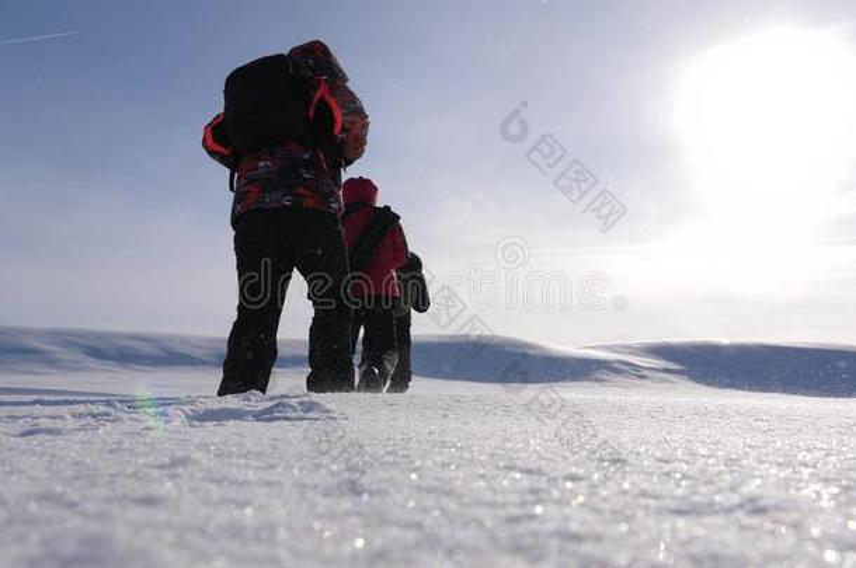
What depth would a depth sensor at the camera report for the black backpack seen at [275, 107] (m)? Digits only.
3.71
What's the distance from my viewpoint to the person in winter jacket seen at [292, 234] (m)? Digits only.
3.79
The black snow pants seen at [270, 288] is how far from the camera (m)? Digits only.
3.77
Along the viewing direction, how far away is the red and black jacket seen at [295, 159] (m)? Digits only.
3.81
